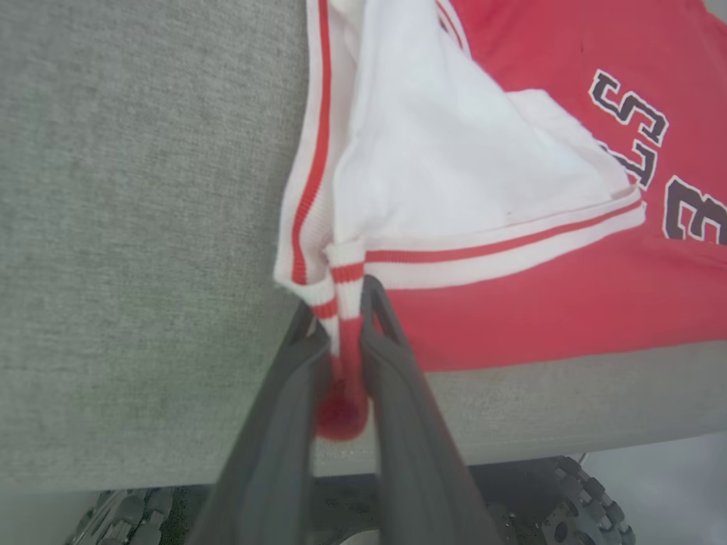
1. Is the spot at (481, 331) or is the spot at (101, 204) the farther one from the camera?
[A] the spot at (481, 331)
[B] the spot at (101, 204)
A
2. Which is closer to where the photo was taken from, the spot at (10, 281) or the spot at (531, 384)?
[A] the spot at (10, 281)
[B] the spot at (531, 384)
A
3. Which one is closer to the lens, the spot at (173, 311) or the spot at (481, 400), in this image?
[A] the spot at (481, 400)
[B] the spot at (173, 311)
B
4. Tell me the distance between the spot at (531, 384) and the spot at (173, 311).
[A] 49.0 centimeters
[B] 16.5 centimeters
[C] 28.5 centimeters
B
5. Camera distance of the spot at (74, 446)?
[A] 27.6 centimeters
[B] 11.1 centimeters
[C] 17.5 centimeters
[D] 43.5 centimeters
B
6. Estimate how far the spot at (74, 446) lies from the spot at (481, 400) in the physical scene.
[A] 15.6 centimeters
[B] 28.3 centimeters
A
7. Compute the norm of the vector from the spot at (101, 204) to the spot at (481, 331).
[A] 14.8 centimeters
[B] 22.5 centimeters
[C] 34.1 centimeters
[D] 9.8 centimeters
A
